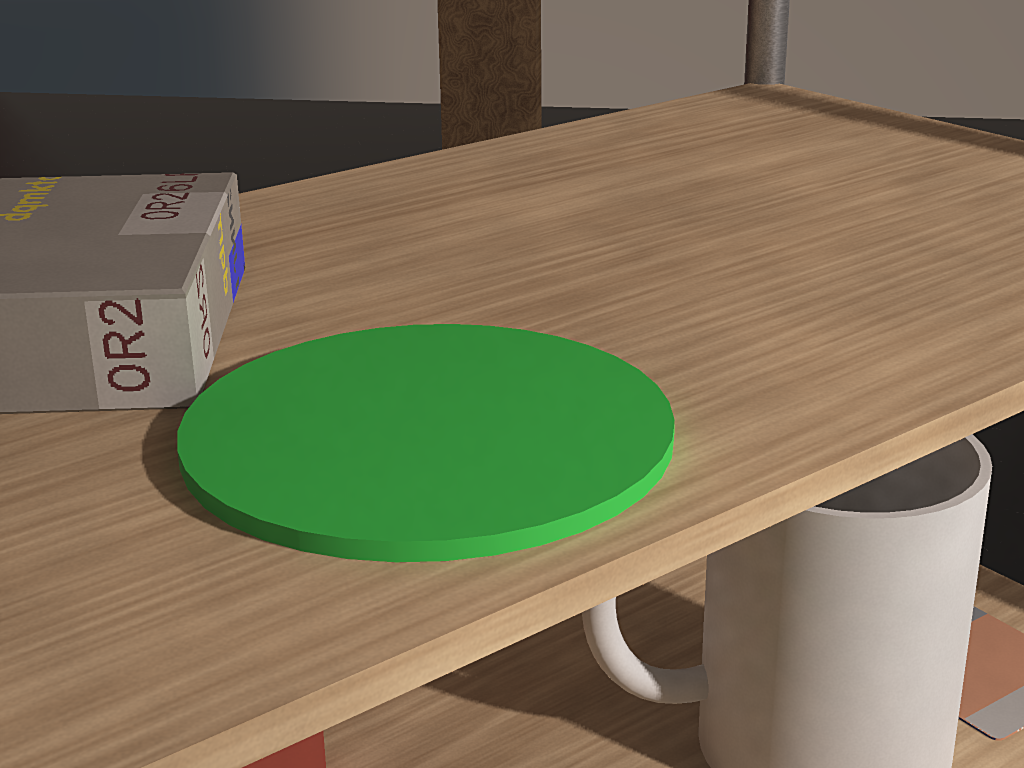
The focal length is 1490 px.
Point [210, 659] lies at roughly 23 cm from the camera.
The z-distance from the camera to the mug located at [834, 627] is 39 cm.
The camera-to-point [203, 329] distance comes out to 32 cm.
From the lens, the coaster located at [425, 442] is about 28 cm away.
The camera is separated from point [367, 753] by 45 cm.
